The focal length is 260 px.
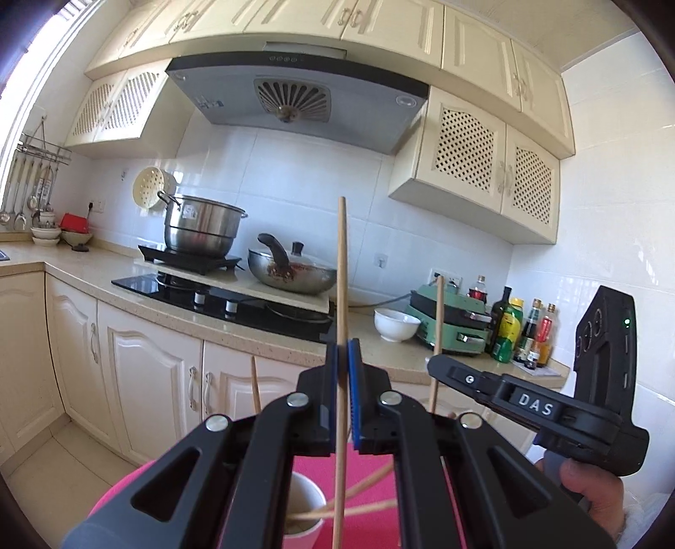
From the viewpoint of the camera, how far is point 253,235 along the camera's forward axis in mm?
1101

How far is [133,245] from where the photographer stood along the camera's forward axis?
106.5 centimetres

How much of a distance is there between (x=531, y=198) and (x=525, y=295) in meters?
0.467

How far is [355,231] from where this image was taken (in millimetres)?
1128

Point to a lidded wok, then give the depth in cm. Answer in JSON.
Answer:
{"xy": [291, 270], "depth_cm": 71.4}

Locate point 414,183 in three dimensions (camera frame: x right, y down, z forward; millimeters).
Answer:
(262, -351, 849)

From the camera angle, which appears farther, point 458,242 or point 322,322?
point 458,242

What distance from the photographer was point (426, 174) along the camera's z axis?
80.0 centimetres

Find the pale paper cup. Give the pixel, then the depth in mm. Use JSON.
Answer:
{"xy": [302, 503], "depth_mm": 173}

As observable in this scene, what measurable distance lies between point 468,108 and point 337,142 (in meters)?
0.610

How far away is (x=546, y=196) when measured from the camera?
857 millimetres

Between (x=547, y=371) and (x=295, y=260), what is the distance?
3.334 feet

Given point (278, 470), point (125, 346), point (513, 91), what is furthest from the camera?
point (513, 91)

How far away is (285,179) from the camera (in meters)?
1.081

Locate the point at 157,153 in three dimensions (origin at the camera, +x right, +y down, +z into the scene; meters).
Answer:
(-0.897, -0.631, 0.926)

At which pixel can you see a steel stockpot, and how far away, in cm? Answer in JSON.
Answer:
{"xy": [203, 232], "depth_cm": 73.7}

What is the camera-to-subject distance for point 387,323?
77.4 centimetres

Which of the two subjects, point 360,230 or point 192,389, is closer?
point 192,389

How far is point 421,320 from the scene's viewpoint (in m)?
0.848

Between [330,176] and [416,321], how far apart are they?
0.721 m
